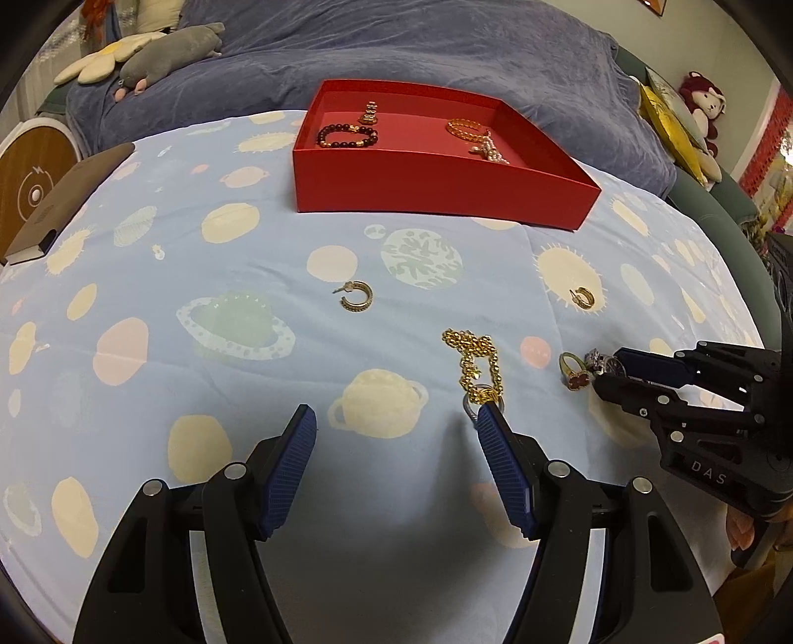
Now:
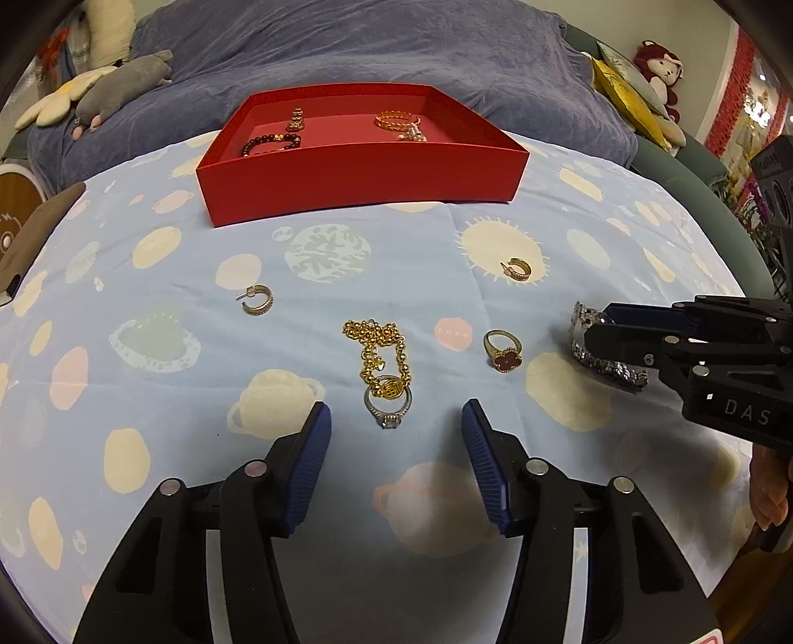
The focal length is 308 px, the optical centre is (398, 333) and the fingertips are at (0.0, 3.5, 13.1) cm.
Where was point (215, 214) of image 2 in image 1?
[303, 199]
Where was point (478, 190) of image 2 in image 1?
[551, 217]
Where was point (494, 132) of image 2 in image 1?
[567, 161]
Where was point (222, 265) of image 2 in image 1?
[313, 254]
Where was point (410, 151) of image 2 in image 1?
[493, 172]
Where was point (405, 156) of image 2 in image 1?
[489, 176]
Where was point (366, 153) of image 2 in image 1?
[453, 167]
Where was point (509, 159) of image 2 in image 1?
[582, 192]
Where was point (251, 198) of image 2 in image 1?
[344, 190]
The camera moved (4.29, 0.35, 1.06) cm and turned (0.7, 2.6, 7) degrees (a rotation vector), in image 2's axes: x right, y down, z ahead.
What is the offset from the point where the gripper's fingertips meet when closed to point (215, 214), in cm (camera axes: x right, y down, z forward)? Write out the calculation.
Same point in image 1: (303, 199)
Lens distortion: too large to triangulate
Depth by eye ≈ 17.3 cm
Right of the camera ≈ -12.6 cm
Down from the camera ≈ -8.2 cm
Offset = (right, down, depth) - fingertips = (-12.6, -8.2, 17.3) - (0.0, 3.5, 13.1) = (-12.6, -11.7, 4.2) cm
Is that point where the fingertips would close? no
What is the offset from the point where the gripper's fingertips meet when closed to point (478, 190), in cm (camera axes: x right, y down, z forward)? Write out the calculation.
Same point in image 1: (551, 217)
Lens distortion: too large to triangulate
Depth by eye ≈ 21.6 cm
Right of the camera ≈ 6.3 cm
Down from the camera ≈ -11.1 cm
Offset = (right, down, depth) - fingertips = (6.3, -11.1, 21.6) - (0.0, 3.5, 13.1) = (6.3, -14.6, 8.5) cm
Is that point where the fingertips would close? no
